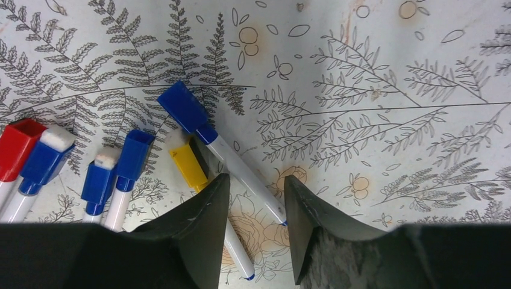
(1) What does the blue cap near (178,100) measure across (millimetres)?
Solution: Approximately 14mm.
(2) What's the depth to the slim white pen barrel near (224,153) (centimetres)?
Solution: Approximately 14.3cm.
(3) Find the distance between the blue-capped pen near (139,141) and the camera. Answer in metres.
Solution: Approximately 0.129m.
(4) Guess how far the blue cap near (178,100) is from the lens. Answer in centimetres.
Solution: Approximately 12.3cm.
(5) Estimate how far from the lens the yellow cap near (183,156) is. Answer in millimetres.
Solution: Approximately 132mm.
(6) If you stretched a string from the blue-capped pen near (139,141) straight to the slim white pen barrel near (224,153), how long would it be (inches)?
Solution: Approximately 1.7in.
